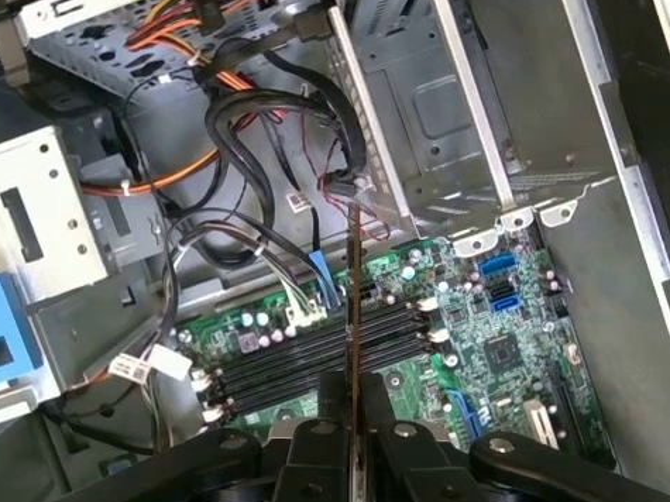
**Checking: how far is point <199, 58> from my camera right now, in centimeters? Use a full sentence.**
The depth of point <199, 58> is 27.2 cm.

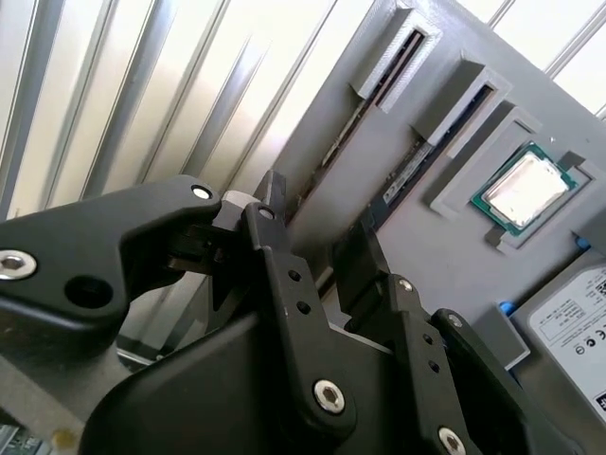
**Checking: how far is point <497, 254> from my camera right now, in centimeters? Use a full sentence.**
The depth of point <497, 254> is 21.2 cm.

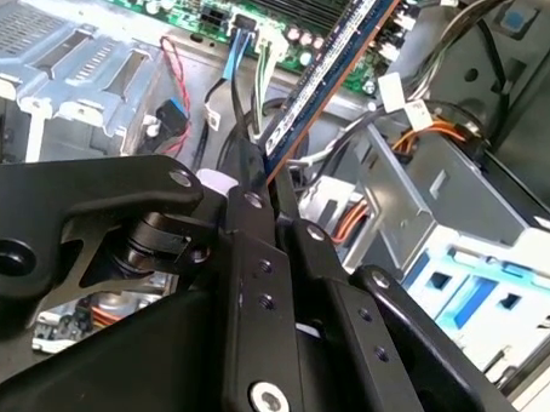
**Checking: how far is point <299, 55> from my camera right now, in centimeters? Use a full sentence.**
The depth of point <299, 55> is 32.4 cm.

